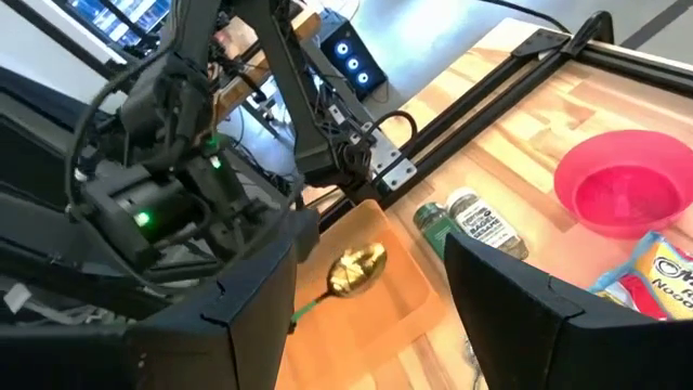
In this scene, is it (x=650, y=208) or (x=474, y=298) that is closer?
(x=474, y=298)

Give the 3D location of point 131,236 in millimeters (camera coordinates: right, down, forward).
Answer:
(-158, 32, 261)

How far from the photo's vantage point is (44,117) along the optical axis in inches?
132.74

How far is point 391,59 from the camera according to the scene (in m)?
2.522

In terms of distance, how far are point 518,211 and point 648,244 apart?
13.8cm

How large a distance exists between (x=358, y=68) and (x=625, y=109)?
1994mm

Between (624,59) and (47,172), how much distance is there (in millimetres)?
4116

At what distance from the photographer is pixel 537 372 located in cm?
6.6

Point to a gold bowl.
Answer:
(357, 265)

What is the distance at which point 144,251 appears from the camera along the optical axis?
267mm

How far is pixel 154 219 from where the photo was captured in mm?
275

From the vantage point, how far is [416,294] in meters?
0.460

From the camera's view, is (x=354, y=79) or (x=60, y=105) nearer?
(x=354, y=79)

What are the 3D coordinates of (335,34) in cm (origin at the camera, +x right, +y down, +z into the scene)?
(-5.6, -96.7, 214.1)

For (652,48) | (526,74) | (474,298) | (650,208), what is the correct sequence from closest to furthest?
(474,298)
(650,208)
(526,74)
(652,48)

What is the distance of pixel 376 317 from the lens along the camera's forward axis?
474 millimetres

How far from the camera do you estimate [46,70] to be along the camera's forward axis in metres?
3.214

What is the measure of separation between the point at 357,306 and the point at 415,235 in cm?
13.0
